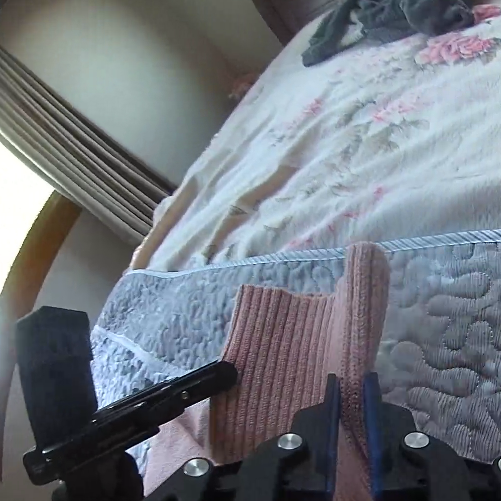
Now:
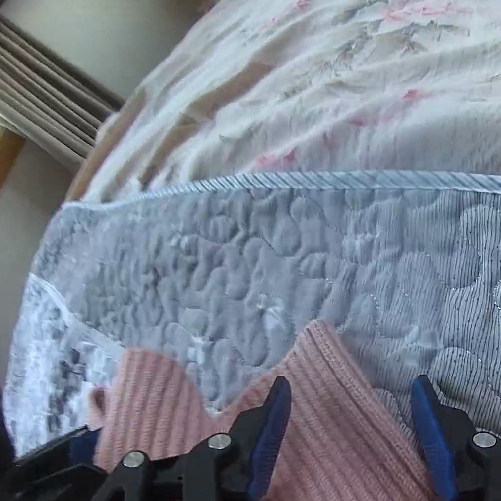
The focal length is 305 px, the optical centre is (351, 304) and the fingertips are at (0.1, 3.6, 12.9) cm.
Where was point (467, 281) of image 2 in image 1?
[411, 303]
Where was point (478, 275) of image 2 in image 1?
[417, 298]
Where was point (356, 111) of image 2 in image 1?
[347, 207]
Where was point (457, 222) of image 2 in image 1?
[404, 269]
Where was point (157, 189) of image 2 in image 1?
[220, 262]
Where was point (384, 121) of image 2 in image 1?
[362, 213]
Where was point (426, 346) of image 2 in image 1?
[387, 342]
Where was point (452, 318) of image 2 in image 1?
[401, 325]
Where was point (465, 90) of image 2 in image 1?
[414, 179]
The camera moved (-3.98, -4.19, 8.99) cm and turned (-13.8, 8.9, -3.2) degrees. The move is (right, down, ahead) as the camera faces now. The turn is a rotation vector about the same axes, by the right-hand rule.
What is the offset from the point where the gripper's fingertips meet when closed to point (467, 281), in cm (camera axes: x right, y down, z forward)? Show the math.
Same point in image 1: (411, 303)
Lens distortion: small
Corrected for the turn = (411, 303) rotated by (13.8, -8.9, 3.2) degrees = (366, 231)
Shift in x = 366 − 467 = -101 px
Pixels from centre = 366 − 351 = 15 px
Depth = (focal length × move right − pixels from centre × move ahead) / shift = (305 × (-3.98) − 15 × 8.99) / (-101) = (-1213.9 − 134.85) / (-101) = -1348.75 / (-101) = 13.4 cm
Right of the camera ≈ 5.3 cm
Down from the camera ≈ -1.1 cm
Offset = (right, down, depth) − fingertips = (5.3, -1.1, 13.4) − (0.1, 3.6, 12.9) = (5.2, -4.7, 0.5) cm
Between the fingers? no
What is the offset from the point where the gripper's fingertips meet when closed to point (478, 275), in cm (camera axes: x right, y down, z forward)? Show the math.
Same point in image 1: (417, 298)
Lens distortion: small
Corrected for the turn = (417, 298) rotated by (13.8, -8.9, 3.2) degrees = (372, 226)
Shift in x = 372 − 478 = -106 px
Pixels from centre = 372 − 351 = 21 px
Depth = (focal length × move right − pixels from centre × move ahead) / shift = (305 × (-3.98) − 21 × 8.99) / (-106) = (-1213.9 − 188.79) / (-106) = -1402.69 / (-106) = 13.2 cm
Right of the camera ≈ 5.9 cm
Down from the camera ≈ -1.4 cm
Offset = (right, down, depth) − fingertips = (5.9, -1.4, 13.2) − (0.1, 3.6, 12.9) = (5.8, -5.0, 0.3) cm
Between the fingers? no
